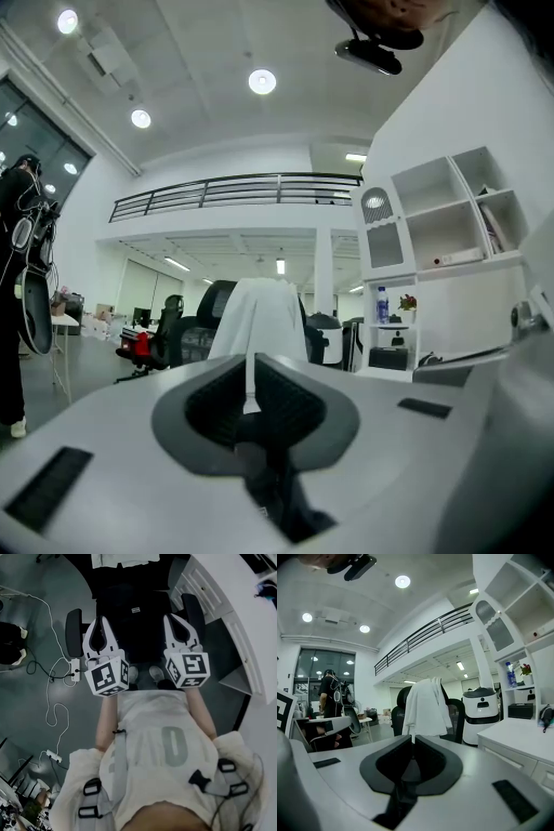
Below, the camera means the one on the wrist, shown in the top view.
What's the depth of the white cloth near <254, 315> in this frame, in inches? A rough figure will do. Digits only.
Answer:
19
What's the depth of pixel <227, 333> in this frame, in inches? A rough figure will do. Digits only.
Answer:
17
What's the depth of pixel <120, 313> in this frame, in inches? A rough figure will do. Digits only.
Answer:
131
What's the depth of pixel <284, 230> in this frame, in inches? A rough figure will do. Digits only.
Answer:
108
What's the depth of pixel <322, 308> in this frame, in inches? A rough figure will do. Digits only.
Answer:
91
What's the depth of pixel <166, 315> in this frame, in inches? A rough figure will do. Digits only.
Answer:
59
